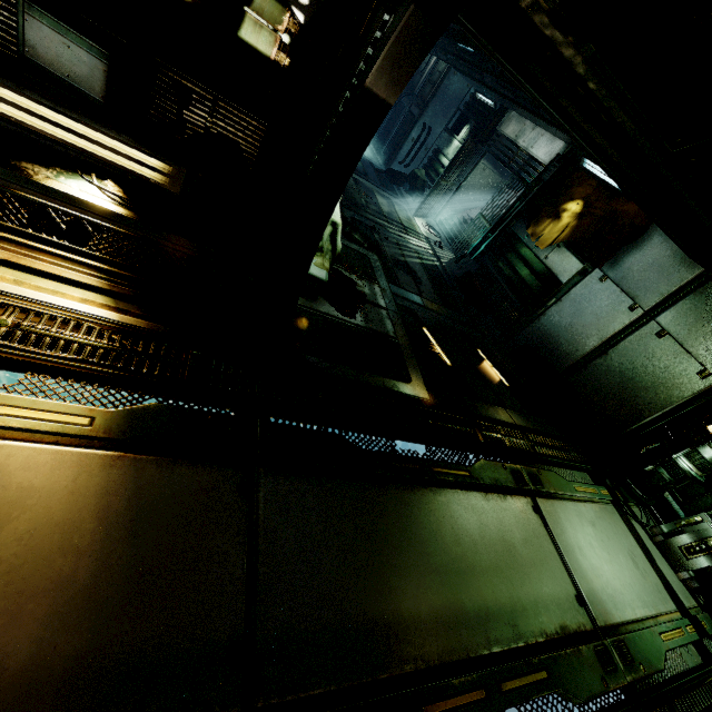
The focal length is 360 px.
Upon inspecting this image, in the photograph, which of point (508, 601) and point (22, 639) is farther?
point (508, 601)

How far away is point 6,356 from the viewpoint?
2.30 metres

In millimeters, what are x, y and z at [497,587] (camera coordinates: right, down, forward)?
(1303, 2130, 3270)

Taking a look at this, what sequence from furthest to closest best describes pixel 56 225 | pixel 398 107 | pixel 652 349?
pixel 398 107 → pixel 652 349 → pixel 56 225

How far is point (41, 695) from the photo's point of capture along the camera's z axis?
155cm

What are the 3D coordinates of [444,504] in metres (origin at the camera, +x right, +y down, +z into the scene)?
(0.89, 1.50, 3.59)

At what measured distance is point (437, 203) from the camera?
13.6m

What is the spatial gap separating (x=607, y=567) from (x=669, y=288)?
18.2 ft

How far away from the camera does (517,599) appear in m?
3.31

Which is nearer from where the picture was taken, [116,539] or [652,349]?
[116,539]

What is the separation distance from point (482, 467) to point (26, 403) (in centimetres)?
423

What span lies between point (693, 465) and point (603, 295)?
12.9ft

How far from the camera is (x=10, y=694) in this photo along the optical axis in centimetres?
151

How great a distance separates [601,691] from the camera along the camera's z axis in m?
3.09

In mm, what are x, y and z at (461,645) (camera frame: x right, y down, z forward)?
(803, 2213, 2719)

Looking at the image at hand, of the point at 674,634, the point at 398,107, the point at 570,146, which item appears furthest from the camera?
the point at 398,107

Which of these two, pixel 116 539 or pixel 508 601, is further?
pixel 508 601

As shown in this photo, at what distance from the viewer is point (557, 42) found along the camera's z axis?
3266mm

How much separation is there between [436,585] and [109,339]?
329 cm

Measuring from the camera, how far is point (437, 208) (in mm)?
13984

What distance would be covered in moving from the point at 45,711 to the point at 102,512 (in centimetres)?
83

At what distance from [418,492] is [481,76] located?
1395 cm

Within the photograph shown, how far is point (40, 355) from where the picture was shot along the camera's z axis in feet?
7.93
